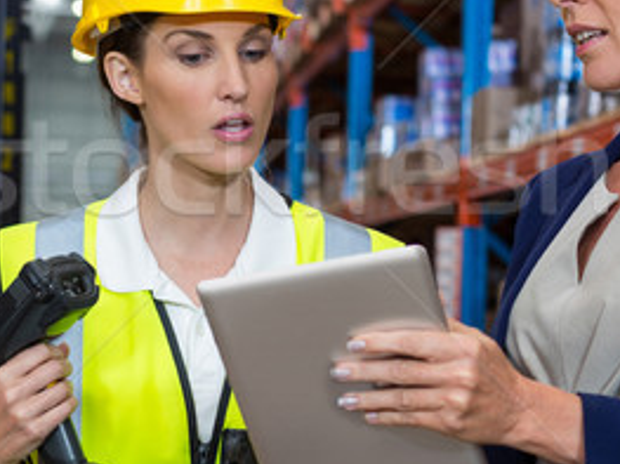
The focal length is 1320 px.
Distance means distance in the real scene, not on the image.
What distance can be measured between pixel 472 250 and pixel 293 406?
147 inches

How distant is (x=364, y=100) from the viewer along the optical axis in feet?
23.1

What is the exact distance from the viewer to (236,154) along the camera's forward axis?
183 centimetres

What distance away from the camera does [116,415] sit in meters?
1.73

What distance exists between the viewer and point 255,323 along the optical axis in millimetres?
1314

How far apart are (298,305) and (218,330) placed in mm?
91

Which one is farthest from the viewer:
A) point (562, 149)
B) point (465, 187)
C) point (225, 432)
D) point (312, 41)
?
point (312, 41)

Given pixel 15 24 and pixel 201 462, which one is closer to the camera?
pixel 201 462

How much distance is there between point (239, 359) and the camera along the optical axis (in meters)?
1.35

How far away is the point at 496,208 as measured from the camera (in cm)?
491

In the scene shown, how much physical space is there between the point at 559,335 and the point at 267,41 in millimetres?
623

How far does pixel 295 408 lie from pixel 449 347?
0.20 m

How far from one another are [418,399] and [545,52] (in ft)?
10.9

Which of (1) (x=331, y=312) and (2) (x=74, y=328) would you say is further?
(2) (x=74, y=328)

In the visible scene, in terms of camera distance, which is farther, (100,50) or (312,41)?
(312,41)

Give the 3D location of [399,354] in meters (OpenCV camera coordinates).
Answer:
(0.09, 0.12, 1.31)

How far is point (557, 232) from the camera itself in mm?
1671

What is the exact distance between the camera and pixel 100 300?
5.79ft

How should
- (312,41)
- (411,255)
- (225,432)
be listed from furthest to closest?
(312,41) → (225,432) → (411,255)

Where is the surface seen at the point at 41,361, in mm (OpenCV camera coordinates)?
(-324, 156, 1595)

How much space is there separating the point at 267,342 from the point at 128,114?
2.96 ft

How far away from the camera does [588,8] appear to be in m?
1.59

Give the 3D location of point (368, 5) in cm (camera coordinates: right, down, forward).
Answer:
(30, -116, 676)
